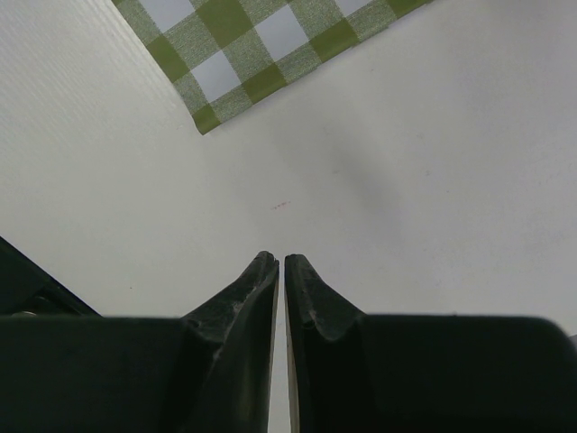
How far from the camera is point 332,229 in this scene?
0.959 ft

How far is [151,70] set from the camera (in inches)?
8.87

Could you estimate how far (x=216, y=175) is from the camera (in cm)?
26.5

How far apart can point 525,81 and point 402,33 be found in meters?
0.09

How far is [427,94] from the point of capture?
0.24 m

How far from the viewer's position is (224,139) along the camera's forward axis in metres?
0.25

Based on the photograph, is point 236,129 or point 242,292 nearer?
point 242,292

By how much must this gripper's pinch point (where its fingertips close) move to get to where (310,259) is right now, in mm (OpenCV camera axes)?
(24, 21, 159)

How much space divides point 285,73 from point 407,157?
11.1 cm

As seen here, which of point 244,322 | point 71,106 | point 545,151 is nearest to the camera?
point 244,322

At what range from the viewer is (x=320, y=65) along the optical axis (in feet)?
0.74

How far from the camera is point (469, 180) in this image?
0.27 metres

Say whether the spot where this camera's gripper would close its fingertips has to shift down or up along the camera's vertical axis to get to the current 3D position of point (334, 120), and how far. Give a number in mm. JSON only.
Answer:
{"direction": "up", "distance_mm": 83}

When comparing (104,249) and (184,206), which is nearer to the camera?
(184,206)

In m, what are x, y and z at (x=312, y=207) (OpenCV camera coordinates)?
(0.021, -0.005, 0.281)

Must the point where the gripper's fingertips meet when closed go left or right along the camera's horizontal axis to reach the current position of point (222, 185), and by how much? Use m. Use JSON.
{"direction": "left", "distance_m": 0.046}

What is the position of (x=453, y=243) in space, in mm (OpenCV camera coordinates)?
(144, 25, 303)

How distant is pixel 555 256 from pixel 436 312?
115 mm

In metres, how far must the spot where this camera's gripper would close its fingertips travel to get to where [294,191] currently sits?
0.13

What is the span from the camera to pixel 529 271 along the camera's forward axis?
0.32 metres

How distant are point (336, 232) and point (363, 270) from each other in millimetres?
49

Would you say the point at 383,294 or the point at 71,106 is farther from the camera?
the point at 383,294

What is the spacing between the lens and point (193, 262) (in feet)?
1.01

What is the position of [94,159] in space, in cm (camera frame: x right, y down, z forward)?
(-14.0, -4.0, 25.5)

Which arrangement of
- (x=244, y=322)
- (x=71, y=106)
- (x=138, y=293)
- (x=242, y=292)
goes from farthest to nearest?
(x=138, y=293)
(x=71, y=106)
(x=242, y=292)
(x=244, y=322)

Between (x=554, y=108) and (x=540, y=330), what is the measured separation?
27.9 centimetres

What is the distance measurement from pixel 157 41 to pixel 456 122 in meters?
0.20
